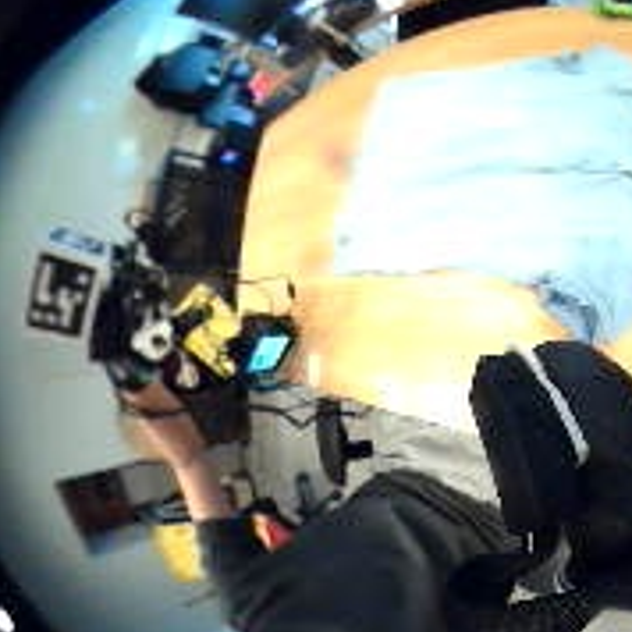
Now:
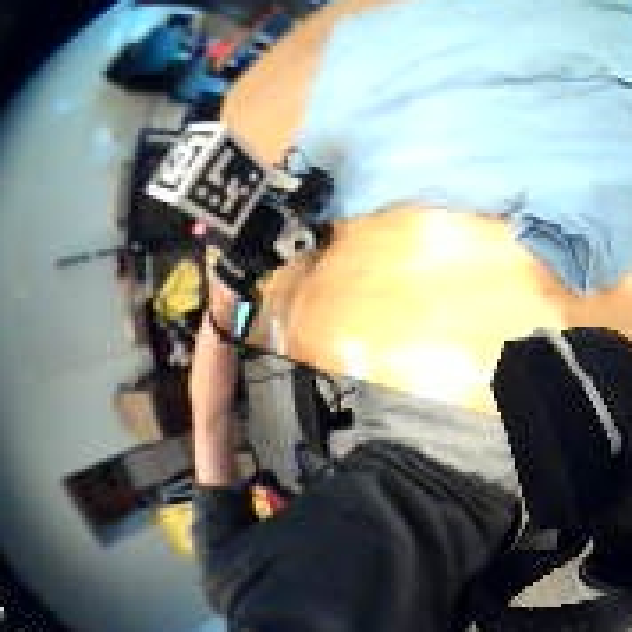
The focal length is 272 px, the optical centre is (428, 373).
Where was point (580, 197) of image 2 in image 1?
[591, 274]
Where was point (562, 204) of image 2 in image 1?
[577, 279]
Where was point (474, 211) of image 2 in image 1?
[508, 282]
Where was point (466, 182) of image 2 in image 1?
[501, 255]
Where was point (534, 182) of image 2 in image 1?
[555, 259]
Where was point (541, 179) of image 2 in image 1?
[561, 256]
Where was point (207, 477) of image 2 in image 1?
moved
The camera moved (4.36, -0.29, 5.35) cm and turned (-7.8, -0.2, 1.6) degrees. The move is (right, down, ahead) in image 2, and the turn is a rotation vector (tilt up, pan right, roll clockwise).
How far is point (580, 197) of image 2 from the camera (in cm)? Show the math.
Same point in image 1: (591, 274)
Lens distortion: too large to triangulate
Estimated depth ≈ 16.5 cm
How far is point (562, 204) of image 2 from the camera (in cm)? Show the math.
Same point in image 1: (577, 279)
Lens distortion: too large to triangulate
Estimated depth ≈ 17.4 cm
